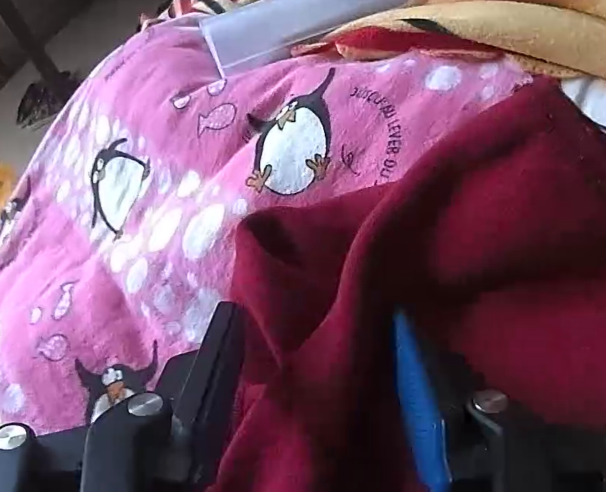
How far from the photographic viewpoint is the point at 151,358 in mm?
179

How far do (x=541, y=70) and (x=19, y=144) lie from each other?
1.598m

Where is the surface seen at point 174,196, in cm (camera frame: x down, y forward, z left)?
(-2.2, 20.9, 6.0)

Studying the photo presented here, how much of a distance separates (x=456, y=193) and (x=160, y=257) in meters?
0.128

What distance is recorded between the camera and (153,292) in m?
0.188

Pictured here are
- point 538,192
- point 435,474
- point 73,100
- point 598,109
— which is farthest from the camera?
point 73,100

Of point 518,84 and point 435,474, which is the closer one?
point 435,474

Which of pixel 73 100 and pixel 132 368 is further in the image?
pixel 73 100

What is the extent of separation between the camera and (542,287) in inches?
4.36

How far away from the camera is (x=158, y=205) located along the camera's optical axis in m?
0.215

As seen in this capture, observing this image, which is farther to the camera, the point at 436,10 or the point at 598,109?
the point at 436,10

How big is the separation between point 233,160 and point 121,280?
0.075 meters

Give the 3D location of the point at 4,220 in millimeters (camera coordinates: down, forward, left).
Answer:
(-14, 285, 216)

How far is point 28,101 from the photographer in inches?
50.84

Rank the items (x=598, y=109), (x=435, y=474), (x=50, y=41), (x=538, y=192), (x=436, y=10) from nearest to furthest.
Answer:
(x=435, y=474)
(x=538, y=192)
(x=598, y=109)
(x=436, y=10)
(x=50, y=41)

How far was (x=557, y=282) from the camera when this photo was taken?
0.110 meters

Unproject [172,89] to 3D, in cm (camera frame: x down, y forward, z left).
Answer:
(-7.9, 22.1, 6.7)

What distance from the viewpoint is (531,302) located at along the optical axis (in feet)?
0.363

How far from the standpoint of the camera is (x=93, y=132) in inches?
9.98

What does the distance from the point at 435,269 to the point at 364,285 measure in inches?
0.76

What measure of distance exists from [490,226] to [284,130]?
3.86 inches

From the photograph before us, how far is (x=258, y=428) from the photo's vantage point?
11.3cm

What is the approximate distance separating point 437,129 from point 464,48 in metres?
0.039
